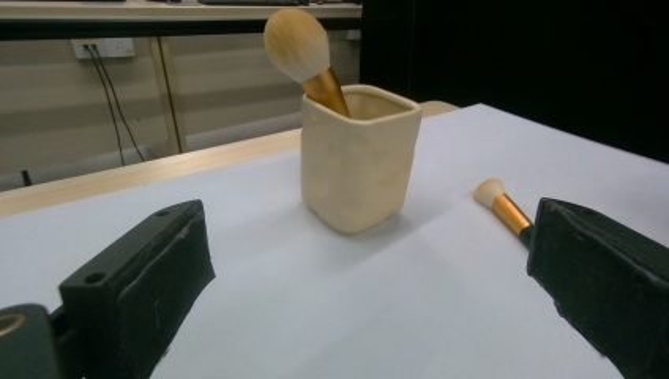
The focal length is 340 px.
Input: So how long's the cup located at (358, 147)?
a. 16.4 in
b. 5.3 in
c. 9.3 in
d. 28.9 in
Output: b. 5.3 in
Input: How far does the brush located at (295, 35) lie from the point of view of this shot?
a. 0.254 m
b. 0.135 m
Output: a. 0.254 m
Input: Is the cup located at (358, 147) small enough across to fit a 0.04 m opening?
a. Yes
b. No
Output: b. No
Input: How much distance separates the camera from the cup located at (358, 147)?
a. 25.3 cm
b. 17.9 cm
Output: a. 25.3 cm
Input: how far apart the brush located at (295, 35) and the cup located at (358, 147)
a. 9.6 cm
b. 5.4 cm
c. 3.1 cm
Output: a. 9.6 cm
